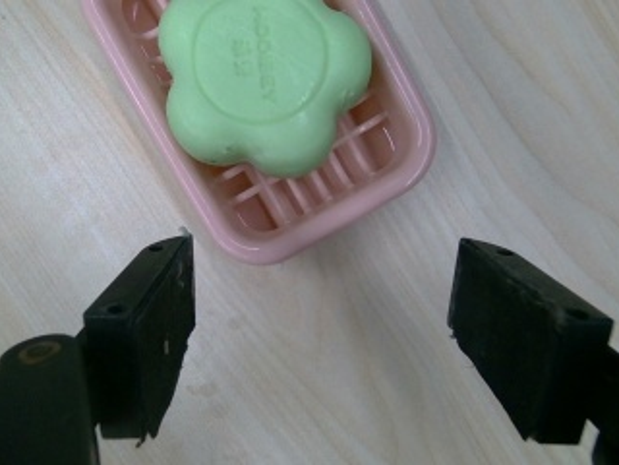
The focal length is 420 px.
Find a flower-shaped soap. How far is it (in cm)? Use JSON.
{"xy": [265, 59], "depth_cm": 11.9}
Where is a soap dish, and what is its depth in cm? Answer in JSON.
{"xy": [269, 216], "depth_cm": 16.4}
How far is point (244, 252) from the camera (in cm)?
14.2
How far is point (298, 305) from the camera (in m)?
0.176
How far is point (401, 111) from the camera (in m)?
0.141
